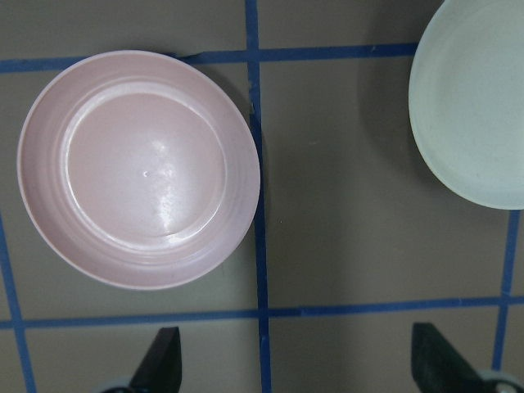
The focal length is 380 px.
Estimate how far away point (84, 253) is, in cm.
35.7
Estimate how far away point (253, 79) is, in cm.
32.6
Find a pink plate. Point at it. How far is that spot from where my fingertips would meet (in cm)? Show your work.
Where the fingertips would meet: pixel (293, 334), depth ~ 16.0 cm
Pink plate: pixel (139, 175), depth ~ 34.4 cm
Forward = object depth - fingertip depth = 34.4 - 16.0 = 18.4 cm
Right of the fingertips ~ -12.5 cm
Down from the fingertips ~ -7.8 cm
Straight-line distance = sqrt(forward**2 + right**2 + down**2) = sqrt(18.4**2 + (-12.5)**2 + (-7.8)**2) = 23.6 cm
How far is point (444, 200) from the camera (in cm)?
35.5
